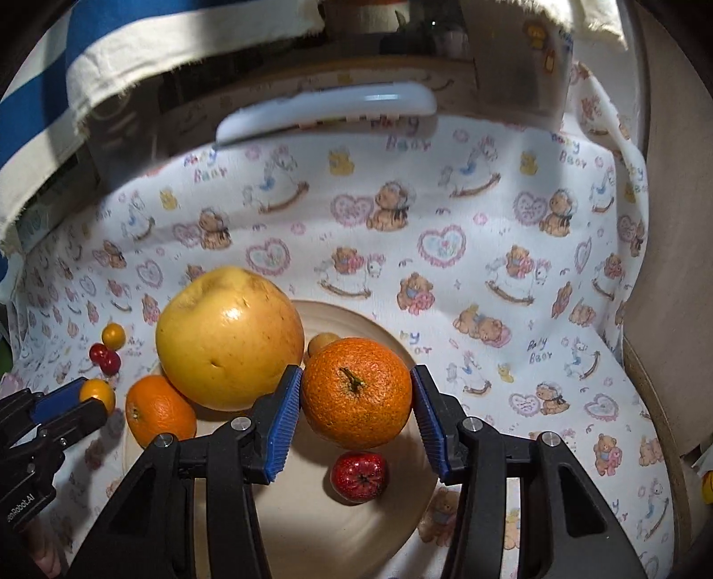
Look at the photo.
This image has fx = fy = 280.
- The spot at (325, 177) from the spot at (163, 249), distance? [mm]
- 156 millimetres.
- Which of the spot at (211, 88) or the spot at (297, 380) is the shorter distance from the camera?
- The spot at (297, 380).
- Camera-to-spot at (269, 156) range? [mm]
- 149 millimetres.
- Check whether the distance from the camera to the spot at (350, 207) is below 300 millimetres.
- Yes.
